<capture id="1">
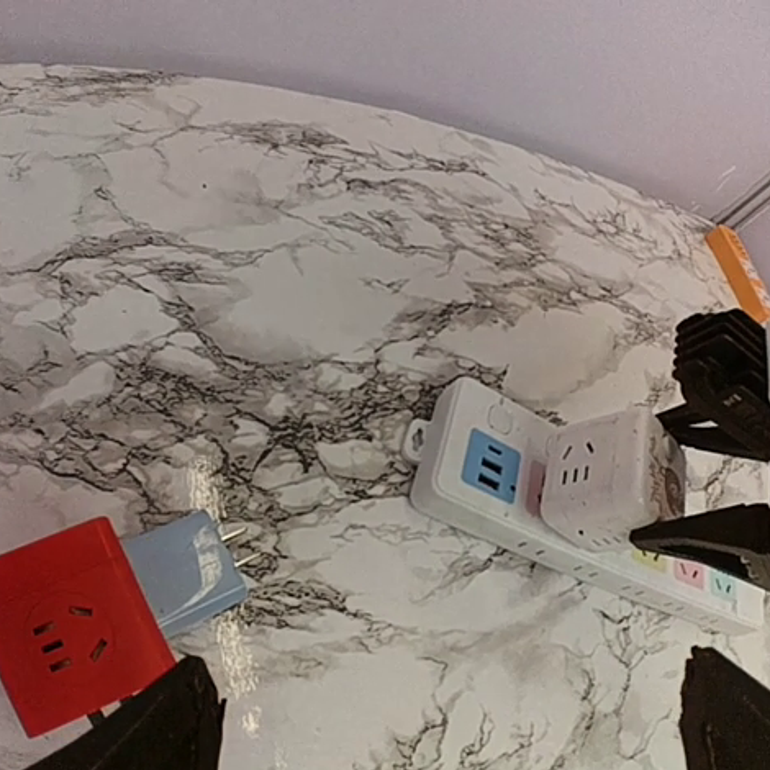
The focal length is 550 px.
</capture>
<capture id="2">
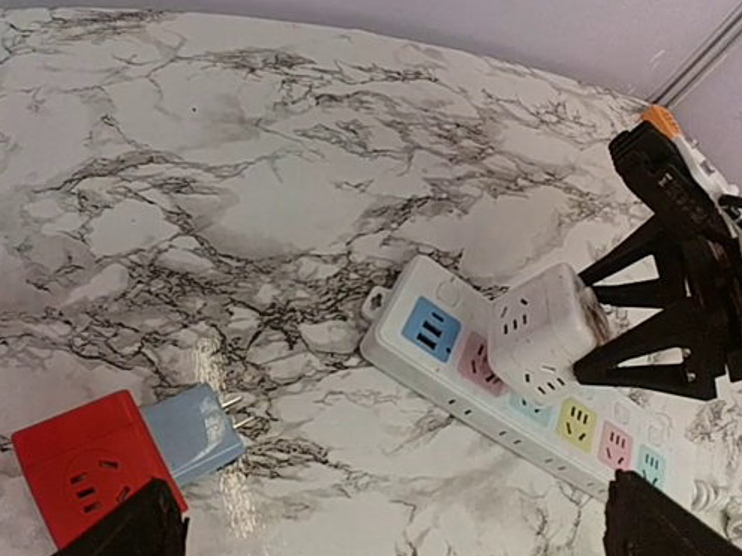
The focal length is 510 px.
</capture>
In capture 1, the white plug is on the right.
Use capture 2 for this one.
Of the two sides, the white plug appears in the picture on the right.
